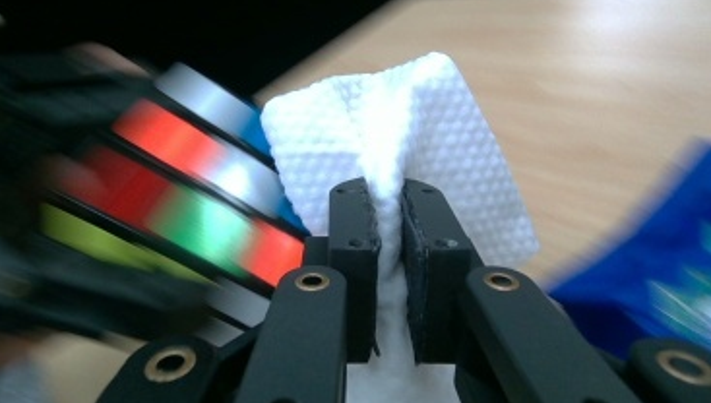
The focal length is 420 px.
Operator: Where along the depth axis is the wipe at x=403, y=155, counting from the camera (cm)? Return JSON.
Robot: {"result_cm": 10.3}
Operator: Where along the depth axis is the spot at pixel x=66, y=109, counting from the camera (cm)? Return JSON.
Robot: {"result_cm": 12.8}
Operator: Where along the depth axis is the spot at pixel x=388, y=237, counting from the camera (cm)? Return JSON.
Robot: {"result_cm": 9.5}
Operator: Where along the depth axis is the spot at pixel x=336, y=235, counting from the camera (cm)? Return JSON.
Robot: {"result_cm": 7.8}
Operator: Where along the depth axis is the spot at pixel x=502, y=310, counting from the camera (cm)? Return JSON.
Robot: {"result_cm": 6.2}
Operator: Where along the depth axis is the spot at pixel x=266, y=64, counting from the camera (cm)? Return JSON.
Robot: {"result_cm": 113.0}
